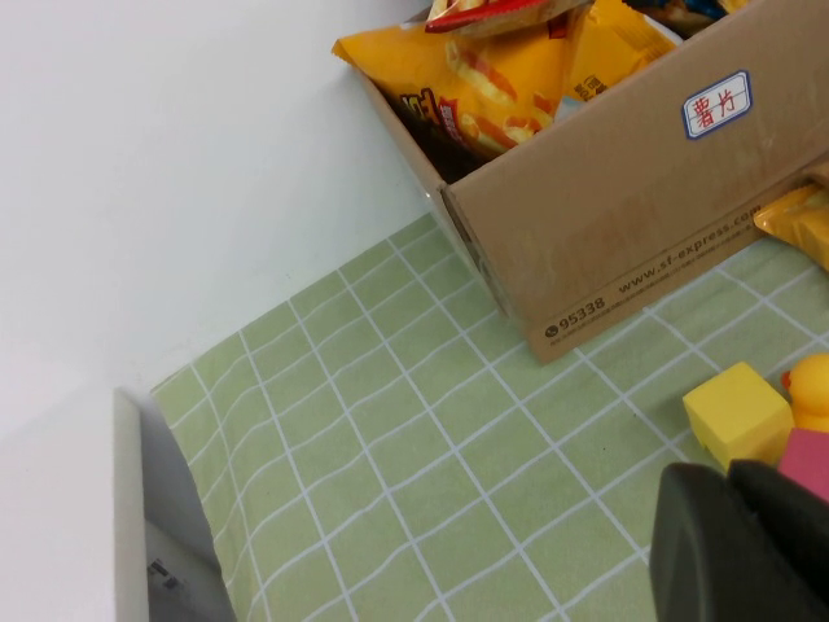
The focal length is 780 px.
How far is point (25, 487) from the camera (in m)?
0.61
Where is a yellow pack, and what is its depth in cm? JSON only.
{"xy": [487, 93], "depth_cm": 45.5}
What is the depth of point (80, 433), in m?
0.62
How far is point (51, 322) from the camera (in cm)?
60.0
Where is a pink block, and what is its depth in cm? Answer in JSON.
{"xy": [805, 463], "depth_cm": 34.6}
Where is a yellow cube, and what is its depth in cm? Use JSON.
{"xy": [741, 417], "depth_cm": 37.4}
